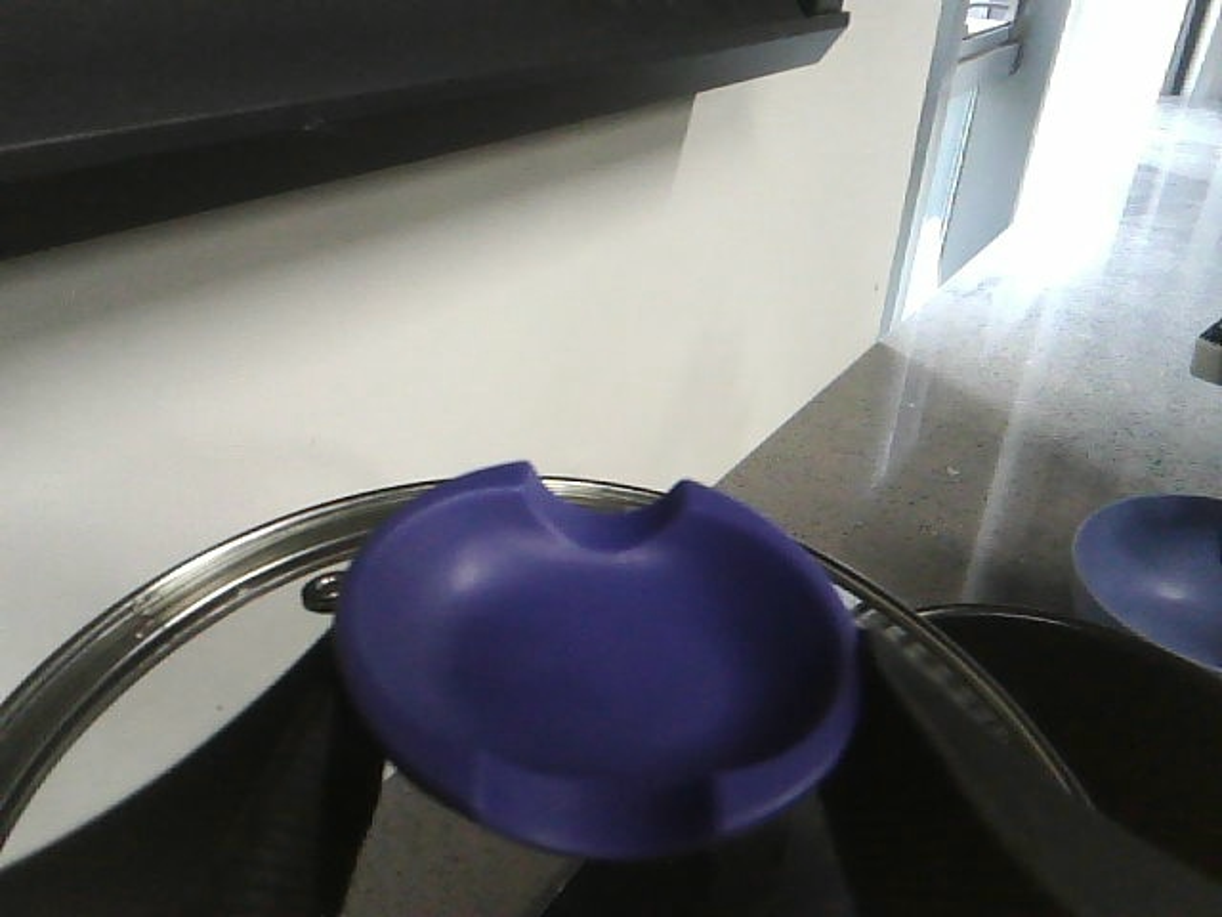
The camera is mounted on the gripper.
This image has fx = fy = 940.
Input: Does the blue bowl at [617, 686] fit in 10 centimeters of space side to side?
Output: yes
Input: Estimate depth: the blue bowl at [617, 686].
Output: 10.9 centimeters
